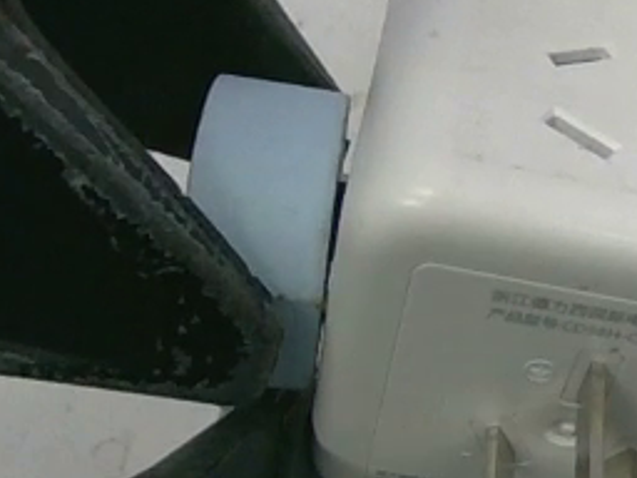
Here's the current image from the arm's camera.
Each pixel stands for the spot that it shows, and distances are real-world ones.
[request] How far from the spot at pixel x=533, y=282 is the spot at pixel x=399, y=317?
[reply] 1.4 centimeters
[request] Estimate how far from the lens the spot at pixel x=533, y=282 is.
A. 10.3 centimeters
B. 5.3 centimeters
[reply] A
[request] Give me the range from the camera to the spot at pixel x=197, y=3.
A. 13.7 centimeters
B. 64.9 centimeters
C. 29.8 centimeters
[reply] A
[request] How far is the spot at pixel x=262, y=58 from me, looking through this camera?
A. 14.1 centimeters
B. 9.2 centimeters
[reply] A
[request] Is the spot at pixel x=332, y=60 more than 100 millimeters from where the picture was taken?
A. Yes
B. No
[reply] A
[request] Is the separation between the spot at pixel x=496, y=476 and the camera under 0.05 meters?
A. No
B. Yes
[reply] A
